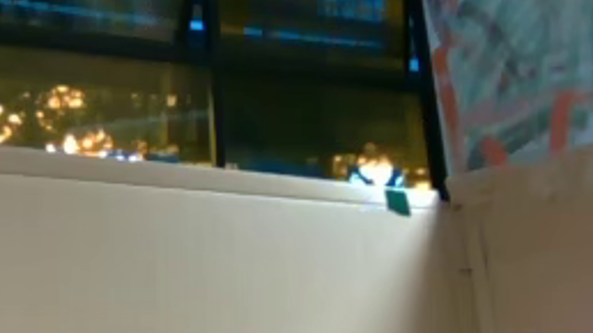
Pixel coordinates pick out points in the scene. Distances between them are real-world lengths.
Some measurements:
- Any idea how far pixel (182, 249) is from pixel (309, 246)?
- Approximately 20.9 cm.
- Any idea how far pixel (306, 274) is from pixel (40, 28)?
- Approximately 202.3 cm.
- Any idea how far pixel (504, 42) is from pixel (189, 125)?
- Approximately 126.3 cm.
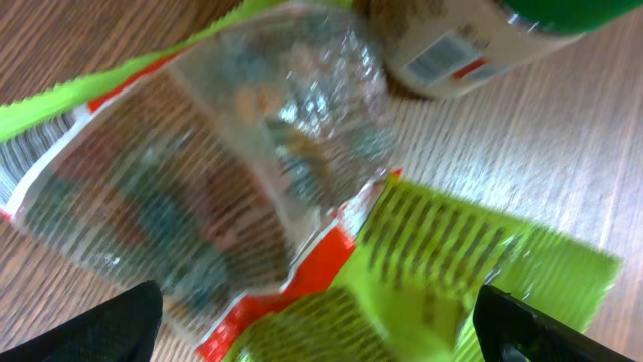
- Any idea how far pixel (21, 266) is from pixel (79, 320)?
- Approximately 6.1 cm.
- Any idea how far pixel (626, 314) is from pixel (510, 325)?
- Approximately 17.4 cm.
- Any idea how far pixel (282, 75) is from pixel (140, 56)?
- Approximately 5.5 cm.
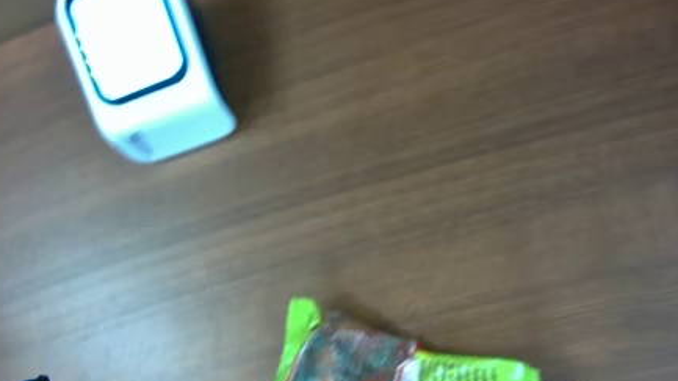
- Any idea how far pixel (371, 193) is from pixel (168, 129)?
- Approximately 15.6 cm.
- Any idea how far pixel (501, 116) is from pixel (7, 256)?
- Approximately 41.7 cm.
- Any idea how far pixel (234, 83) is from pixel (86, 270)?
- Approximately 19.5 cm.
